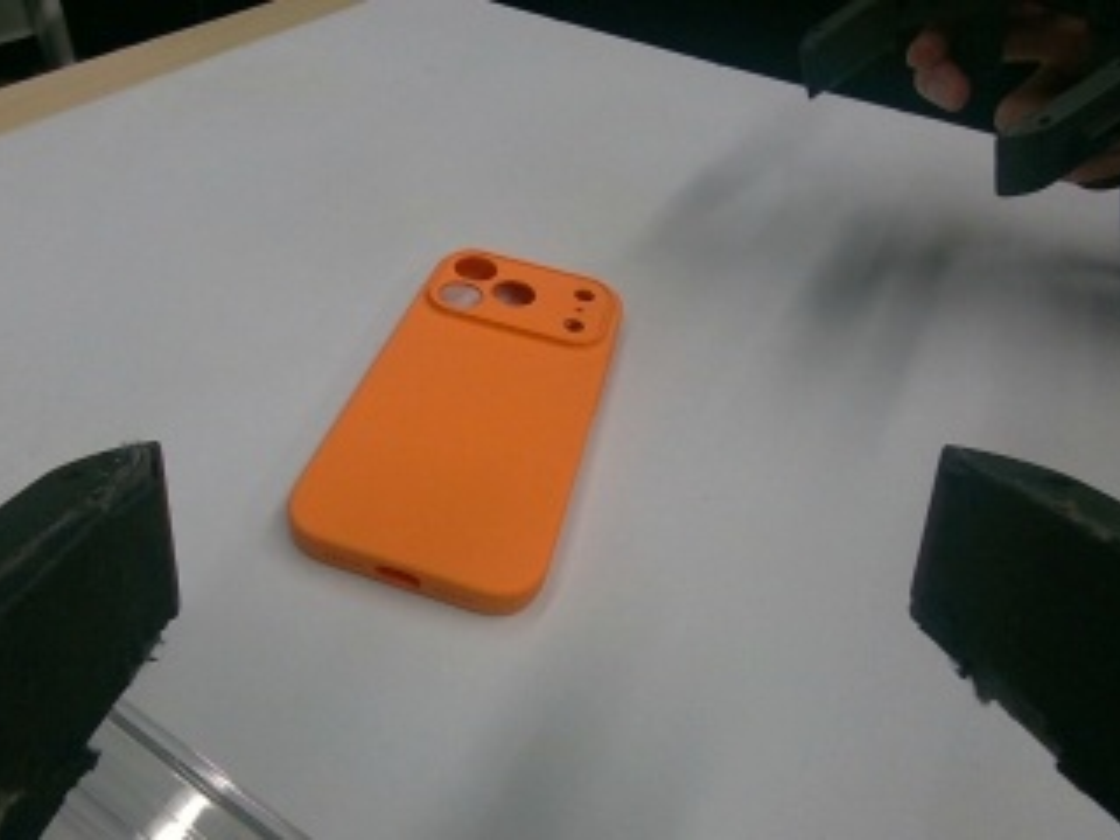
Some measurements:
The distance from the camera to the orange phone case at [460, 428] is 24 centimeters.
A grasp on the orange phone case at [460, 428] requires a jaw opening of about 7 centimeters.
